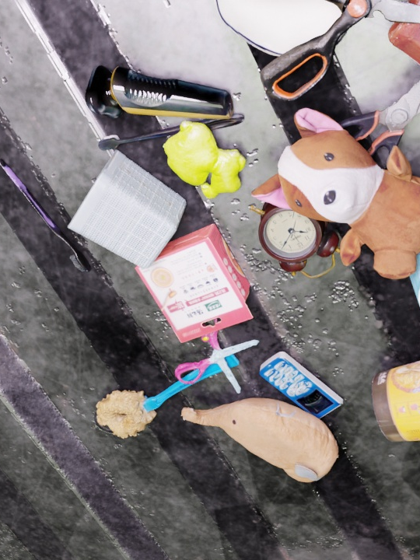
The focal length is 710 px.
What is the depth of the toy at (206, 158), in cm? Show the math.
Edge pixels: (170, 136), (238, 189)
True size across the line of sight ≈ 10.3 cm
Apparent size = √((238 - 170)² + (189 - 136)²) = 86 px
Distance from the camera = focal length × true size / apparent size = 710 × 10.3 / 86 = 85.0 cm
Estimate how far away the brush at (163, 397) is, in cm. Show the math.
Edge pixels: (97, 409), (239, 364)
True size across the line of sight ≈ 22.1 cm
Apparent size = √((239 - 97)² + (409 - 364)²) = 149 px
Distance from the camera = focal length × true size / apparent size = 710 × 22.1 / 149 = 105.3 cm
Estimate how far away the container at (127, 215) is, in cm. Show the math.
Edge pixels: (90, 188), (171, 238)
True size across the line of sight ≈ 11.7 cm
Apparent size = √((171 - 90)² + (238 - 188)²) = 95 px
Distance from the camera = focal length × true size / apparent size = 710 × 11.7 / 95 = 87.4 cm
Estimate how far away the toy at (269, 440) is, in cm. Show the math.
Edge pixels: (185, 408), (319, 479)
True size across the line of sight ≈ 21.7 cm
Apparent size = √((319 - 185)² + (479 - 408)²) = 152 px
Distance from the camera = focal length × true size / apparent size = 710 × 21.7 / 152 = 101.4 cm
